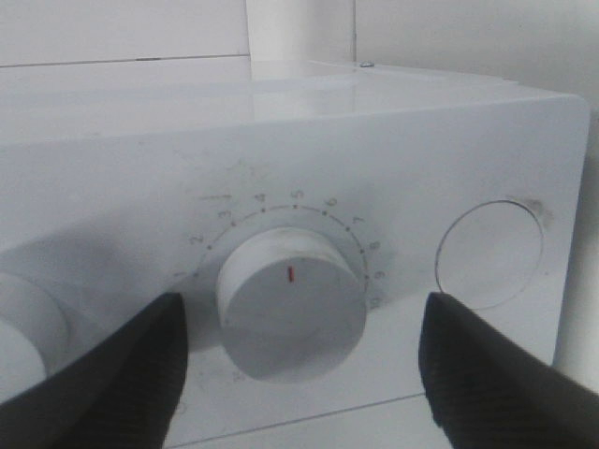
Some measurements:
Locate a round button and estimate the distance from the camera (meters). 491,252, 0.14m
